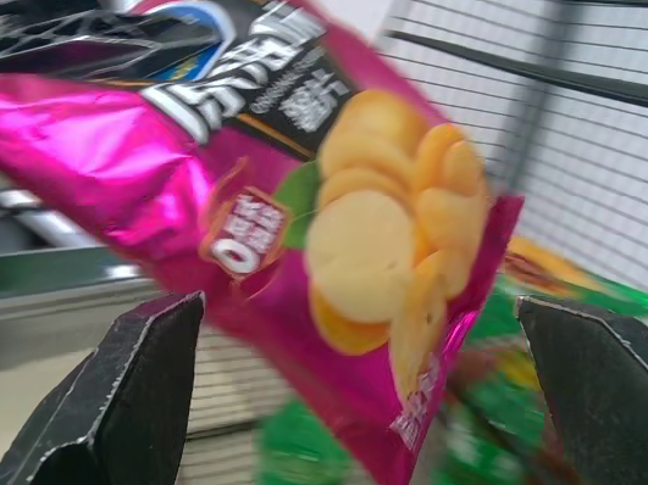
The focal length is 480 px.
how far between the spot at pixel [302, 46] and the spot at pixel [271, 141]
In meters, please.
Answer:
Approximately 0.04 m
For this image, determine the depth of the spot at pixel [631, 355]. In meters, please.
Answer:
Approximately 0.07 m
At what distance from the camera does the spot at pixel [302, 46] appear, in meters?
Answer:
Approximately 0.15 m
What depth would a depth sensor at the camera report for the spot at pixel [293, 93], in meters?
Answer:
Approximately 0.14 m
